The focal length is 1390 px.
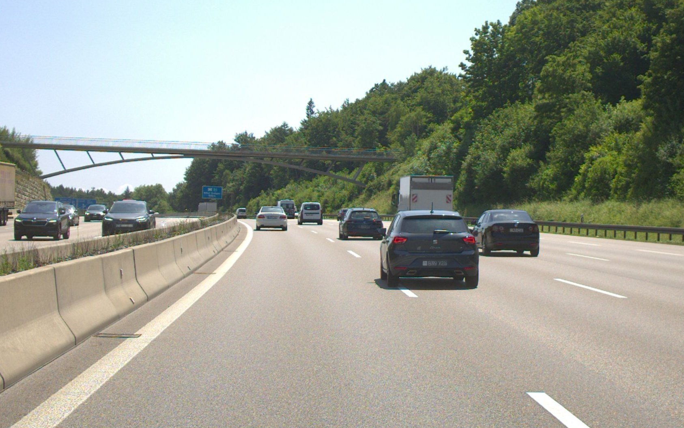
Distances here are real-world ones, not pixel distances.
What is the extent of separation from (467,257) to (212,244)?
45.2ft

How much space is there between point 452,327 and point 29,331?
6580 mm

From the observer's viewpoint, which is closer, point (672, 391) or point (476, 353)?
point (672, 391)

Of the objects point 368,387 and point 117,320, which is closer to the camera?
point 368,387

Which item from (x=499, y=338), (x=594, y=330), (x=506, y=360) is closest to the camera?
(x=506, y=360)

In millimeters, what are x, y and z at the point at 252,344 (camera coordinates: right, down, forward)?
(-966, 1406, 15066)

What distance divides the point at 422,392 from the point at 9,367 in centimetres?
333

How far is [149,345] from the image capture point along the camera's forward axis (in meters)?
14.8

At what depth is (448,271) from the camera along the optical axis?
943 inches

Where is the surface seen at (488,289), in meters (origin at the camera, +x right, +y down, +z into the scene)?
(2.55, 1.31, 24.25)

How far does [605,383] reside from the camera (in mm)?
12104

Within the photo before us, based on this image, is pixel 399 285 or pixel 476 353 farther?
pixel 399 285

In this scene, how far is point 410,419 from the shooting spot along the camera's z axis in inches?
392

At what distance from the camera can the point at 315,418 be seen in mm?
9990

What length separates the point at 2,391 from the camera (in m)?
10.6

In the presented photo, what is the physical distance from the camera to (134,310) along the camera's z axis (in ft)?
60.4

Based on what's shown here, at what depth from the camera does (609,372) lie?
12868 mm

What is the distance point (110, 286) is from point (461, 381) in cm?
676

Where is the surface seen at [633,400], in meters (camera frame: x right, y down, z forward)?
(2.30, 1.46, 10.98)

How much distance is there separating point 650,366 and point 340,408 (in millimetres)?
4233

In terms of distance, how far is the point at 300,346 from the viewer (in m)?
15.0

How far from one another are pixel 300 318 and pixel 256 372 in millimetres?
6150

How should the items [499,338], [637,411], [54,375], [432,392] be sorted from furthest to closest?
[499,338] > [54,375] > [432,392] > [637,411]
